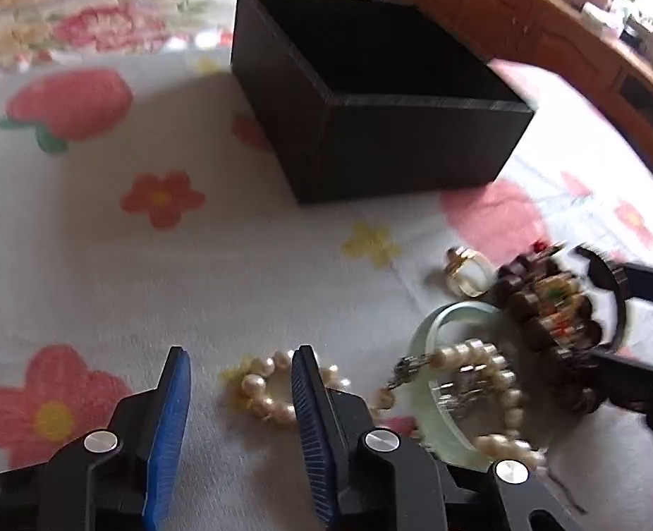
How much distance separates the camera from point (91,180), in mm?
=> 172
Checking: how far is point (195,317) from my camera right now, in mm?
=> 149
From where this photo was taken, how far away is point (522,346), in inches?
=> 6.8
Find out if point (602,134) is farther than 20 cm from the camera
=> Yes.
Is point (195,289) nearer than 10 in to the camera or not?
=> Yes.
